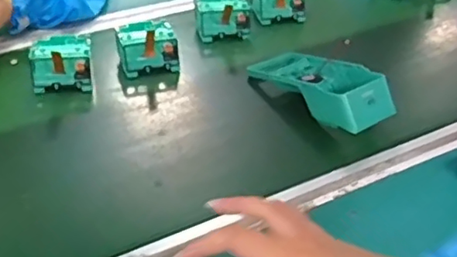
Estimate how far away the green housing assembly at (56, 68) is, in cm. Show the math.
Edges: (29, 64), (91, 64)
True size ≈ 7.9 cm
Size in pixels = 91 - 29 = 62 px
Focal length ≈ 580 px
Distance = focal length · true size / size in pixels = 580 · 7.9 / 62 = 73.9 cm
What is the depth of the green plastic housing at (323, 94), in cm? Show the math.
Edges: (247, 68), (395, 111)
True size ≈ 19.0 cm
Size in pixels = √((395 - 247)² + (111 - 68)²) = 154 px
Distance = focal length · true size / size in pixels = 580 · 19.0 / 154 = 71.6 cm
